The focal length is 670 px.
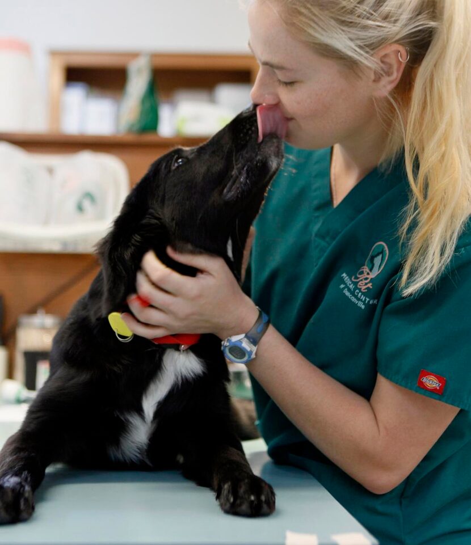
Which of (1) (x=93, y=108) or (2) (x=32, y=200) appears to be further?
(1) (x=93, y=108)

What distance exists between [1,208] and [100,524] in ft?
6.62

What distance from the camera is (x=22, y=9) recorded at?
138 inches

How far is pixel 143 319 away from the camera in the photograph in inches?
38.4

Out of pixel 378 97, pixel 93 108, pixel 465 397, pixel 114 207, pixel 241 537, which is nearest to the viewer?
pixel 241 537

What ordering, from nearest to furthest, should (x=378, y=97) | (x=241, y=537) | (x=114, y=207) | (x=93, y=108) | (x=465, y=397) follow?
(x=241, y=537) < (x=465, y=397) < (x=378, y=97) < (x=114, y=207) < (x=93, y=108)

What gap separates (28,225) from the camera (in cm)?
251

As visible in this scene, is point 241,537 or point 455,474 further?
point 455,474

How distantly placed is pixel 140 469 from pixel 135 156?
6.33ft

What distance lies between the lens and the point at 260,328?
994 mm

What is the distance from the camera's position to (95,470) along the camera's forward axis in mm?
1037

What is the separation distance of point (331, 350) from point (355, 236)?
20cm

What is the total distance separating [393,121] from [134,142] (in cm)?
178

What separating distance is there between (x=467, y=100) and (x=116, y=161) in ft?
6.00

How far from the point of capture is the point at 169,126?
3.35 meters

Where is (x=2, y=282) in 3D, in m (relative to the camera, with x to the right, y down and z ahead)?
(-0.95, 0.04, 2.71)

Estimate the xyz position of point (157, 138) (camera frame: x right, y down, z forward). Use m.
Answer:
(-0.32, -0.55, 2.74)

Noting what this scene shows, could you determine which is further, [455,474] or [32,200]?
[32,200]

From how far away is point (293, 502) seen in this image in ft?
2.80

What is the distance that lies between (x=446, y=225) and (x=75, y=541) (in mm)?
664

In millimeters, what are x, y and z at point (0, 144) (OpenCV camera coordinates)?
(-941, -514, 2670)

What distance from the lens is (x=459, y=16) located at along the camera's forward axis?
3.35 feet

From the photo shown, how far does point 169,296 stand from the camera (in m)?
0.95
